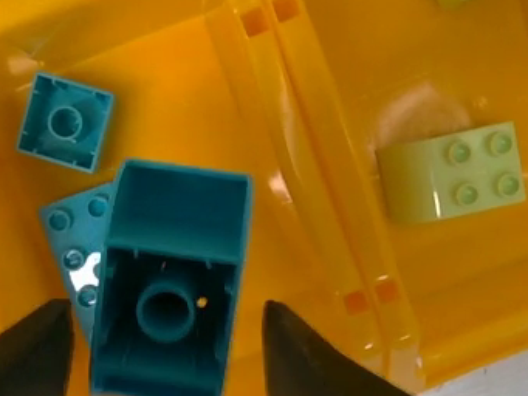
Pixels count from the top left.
Can I get the width of the light green brick at (x=459, y=174)? Answer: 3.1 cm
What's the distance from my viewpoint to the light green brick at (x=459, y=174)? Answer: 23.3 cm
